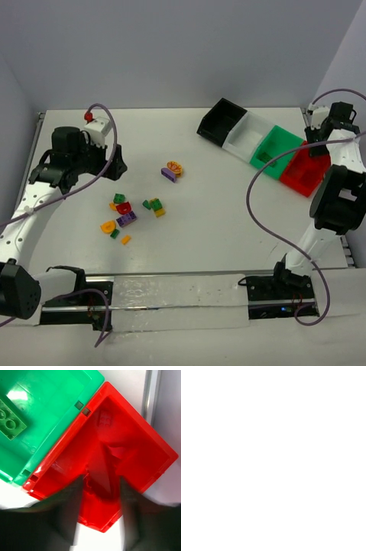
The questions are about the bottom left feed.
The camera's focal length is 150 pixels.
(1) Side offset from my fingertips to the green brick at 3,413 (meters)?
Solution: Probably 0.132 m left.
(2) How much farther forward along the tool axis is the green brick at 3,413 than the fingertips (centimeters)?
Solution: Something like 9.0 cm.
